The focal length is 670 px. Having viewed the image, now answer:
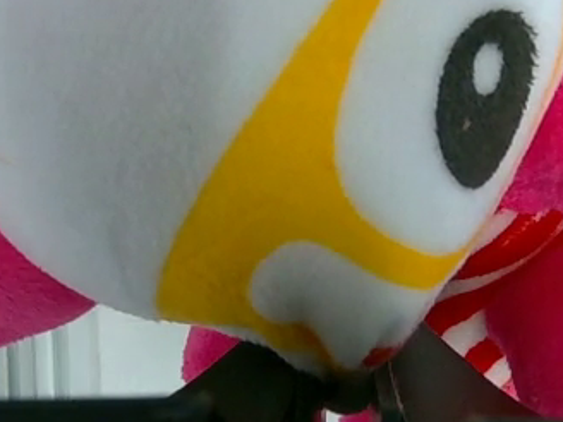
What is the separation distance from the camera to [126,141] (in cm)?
7.2

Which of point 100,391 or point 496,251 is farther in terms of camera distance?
point 100,391

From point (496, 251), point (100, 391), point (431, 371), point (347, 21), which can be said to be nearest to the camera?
point (347, 21)

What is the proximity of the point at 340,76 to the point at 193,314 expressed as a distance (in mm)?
36

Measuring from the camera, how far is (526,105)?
0.256ft

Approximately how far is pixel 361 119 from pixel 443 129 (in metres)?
0.010

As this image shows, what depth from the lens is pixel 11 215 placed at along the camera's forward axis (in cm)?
8.3

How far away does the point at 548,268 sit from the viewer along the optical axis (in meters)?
0.114

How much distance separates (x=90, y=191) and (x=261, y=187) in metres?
0.019

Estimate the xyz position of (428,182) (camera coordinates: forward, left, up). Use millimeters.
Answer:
(76, -17, 3)

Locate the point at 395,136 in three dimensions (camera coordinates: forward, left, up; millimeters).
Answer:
(72, -12, 8)

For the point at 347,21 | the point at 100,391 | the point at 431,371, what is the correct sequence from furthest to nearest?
the point at 100,391 → the point at 431,371 → the point at 347,21

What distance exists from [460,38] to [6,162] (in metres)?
0.052

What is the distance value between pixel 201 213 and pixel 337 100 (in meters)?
0.020

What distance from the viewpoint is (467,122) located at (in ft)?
0.245

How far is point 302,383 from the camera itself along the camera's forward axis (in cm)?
8.6

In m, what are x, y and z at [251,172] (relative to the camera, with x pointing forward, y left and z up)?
(0.072, 0.003, 0.004)

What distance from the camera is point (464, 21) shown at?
0.069 m

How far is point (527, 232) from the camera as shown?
113 mm

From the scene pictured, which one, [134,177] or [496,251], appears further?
[496,251]

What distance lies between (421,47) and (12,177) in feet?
0.158

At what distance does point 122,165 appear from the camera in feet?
0.241
